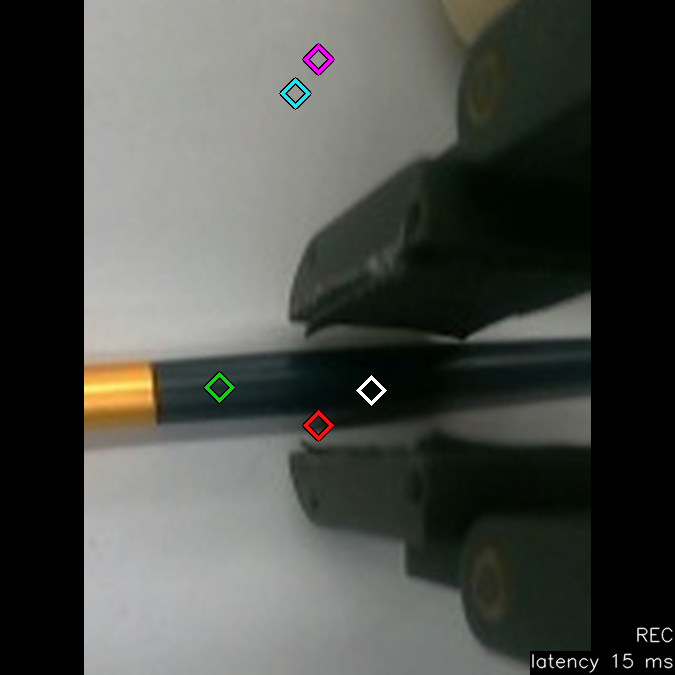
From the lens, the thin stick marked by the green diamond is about 10.0 cm away.
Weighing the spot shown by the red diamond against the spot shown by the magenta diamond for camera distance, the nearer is the spot shown by the red diamond.
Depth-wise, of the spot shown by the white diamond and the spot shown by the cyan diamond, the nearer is the spot shown by the white diamond.
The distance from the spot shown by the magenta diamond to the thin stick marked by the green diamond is 5.3 cm.
